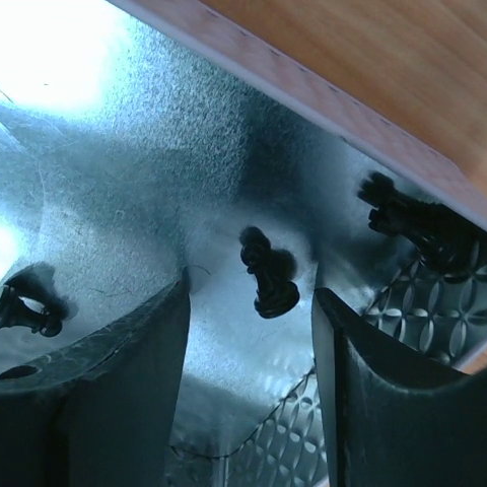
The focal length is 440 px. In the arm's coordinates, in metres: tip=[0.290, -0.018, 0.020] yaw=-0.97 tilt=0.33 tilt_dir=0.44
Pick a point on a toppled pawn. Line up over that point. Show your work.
Toppled pawn: at (277, 299)
Going straight down, the gripper lands at: (248, 287)
Offset right in the picture ≈ 0.010 m
Offset up in the picture ≈ 0.002 m
Picture right, in the arm's axes = (cos(yaw), sin(yaw)) = (cos(-0.97), sin(-0.97)) = (0.565, -0.825)
Picture up, in the arm's axes = (-sin(yaw), cos(yaw)) = (0.825, 0.565)
Move = offset right × picture right + offset up × picture up = 0.010 × (0.565, -0.825) + 0.002 × (0.825, 0.565) = (0.007, -0.007) m
Goal = tip + move = (0.290, -0.018) + (0.007, -0.007) = (0.297, -0.025) m
Distance to move = √(0.007² + (-0.007)²) = 0.010 m
Lined up to begin with (within 0.02 m)? 0.010 < 0.02, so yes
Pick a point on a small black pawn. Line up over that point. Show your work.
Small black pawn: at (8, 314)
Going straight down, the gripper lands at: (248, 287)
Offset right in the picture ≈ -0.081 m
Offset up in the picture ≈ -0.004 m
Picture right, in the arm's axes = (cos(yaw), sin(yaw)) = (cos(-0.97), sin(-0.97)) = (0.565, -0.825)
Picture up, in the arm's axes = (-sin(yaw), cos(yaw)) = (0.825, 0.565)
Move = offset right × picture right + offset up × picture up = -0.081 × (0.565, -0.825) + (-0.004) × (0.825, 0.565) = (-0.049, 0.065) m
Goal = tip + move = (0.290, -0.018) + (-0.049, 0.065) = (0.241, 0.047) m
Distance to move = √((-0.049)² + 0.065²) = 0.081 m
Lined up to begin with (within 0.02 m)? 0.081 ≥ 0.02, so no
